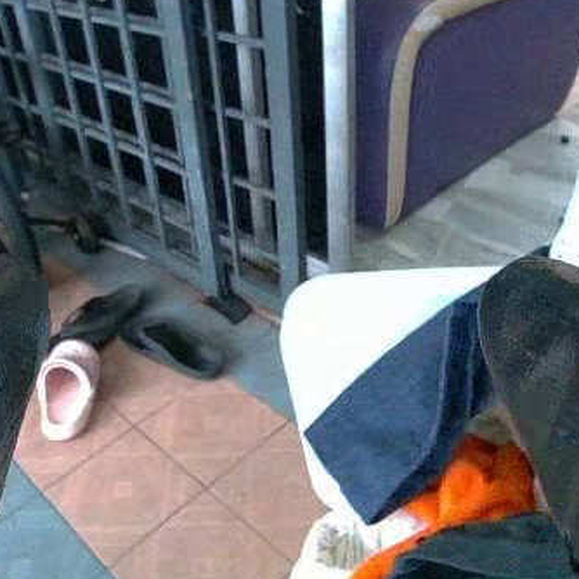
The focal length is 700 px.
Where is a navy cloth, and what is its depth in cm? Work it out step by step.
Pixel: (385, 435)
Endpoints: (380, 358), (457, 442)
Span in pixels = sqrt((457 - 380)^2 + (442 - 358)^2) = 114 px
Real span ≈ 4.2 cm
Distance from the camera = focal length * real span / span in pixels = 700 * 4.2 / 114 = 25.8 cm
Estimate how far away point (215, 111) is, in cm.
112.6
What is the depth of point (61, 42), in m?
1.34
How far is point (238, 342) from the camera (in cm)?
120.9
